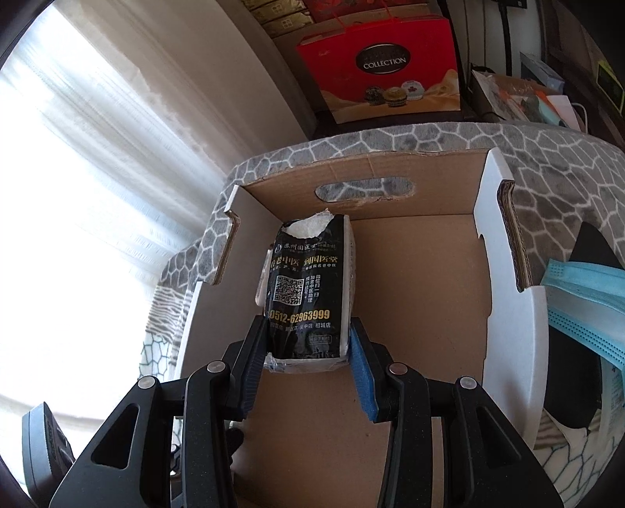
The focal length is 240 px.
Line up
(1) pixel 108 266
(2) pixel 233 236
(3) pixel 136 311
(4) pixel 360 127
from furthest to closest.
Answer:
(4) pixel 360 127
(3) pixel 136 311
(1) pixel 108 266
(2) pixel 233 236

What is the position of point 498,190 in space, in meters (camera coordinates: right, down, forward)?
(0.098, -0.035, 0.090)

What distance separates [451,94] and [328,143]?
41.6 centimetres

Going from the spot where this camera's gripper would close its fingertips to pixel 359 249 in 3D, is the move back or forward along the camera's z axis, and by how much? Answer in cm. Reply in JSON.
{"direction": "forward", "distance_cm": 4.2}

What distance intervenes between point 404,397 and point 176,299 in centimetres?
37.1

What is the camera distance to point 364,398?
0.248 feet

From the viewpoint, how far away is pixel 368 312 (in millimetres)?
150

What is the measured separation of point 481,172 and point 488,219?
0.090 ft

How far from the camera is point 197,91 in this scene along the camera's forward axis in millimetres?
245

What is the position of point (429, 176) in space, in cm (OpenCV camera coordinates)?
(7.4, -5.0, 12.4)

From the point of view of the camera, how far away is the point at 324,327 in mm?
118

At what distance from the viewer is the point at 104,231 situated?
0.292 metres

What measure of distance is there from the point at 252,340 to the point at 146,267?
392 mm

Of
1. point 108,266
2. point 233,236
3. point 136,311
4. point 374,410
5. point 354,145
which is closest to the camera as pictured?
point 374,410

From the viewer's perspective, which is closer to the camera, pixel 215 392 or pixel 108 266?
pixel 215 392

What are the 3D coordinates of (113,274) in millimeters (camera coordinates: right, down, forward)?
(-342, 26, 324)

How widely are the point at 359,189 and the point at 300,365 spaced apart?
0.114 m

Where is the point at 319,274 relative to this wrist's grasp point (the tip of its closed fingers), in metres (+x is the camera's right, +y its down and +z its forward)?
(0.006, -0.028, 0.007)

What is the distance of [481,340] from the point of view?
108mm

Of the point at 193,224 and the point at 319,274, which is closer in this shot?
the point at 319,274

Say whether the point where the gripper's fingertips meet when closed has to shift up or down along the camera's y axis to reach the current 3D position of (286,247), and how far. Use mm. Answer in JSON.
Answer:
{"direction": "up", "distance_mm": 44}

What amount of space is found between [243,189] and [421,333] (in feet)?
0.514

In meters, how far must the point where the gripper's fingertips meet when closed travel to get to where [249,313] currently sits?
0.067

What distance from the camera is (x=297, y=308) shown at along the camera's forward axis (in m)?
0.129

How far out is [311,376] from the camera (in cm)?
14.7

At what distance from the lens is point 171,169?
1.018 ft

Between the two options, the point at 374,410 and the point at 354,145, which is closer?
the point at 374,410
